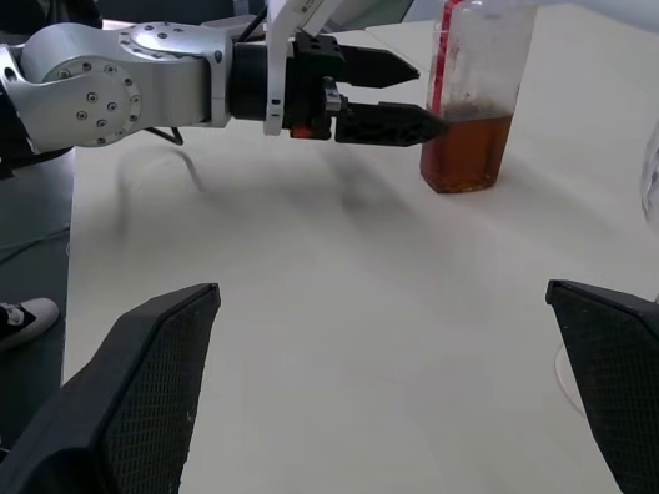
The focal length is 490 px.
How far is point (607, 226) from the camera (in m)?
0.357
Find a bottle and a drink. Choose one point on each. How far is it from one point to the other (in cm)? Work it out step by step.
Bottle: pixel (484, 30), depth ≈ 31.3 cm
Drink: pixel (462, 161), depth ≈ 36.9 cm
Difference in the image plane ≈ 7.4 cm
Depth difference = 36.9 − 31.3 = 5.6 cm
Straight-line distance = √(difference in the image plane² + depth difference²) = √(7.4² + 5.6²) = 9.3 cm
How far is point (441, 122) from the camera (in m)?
0.340
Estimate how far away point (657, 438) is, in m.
0.069
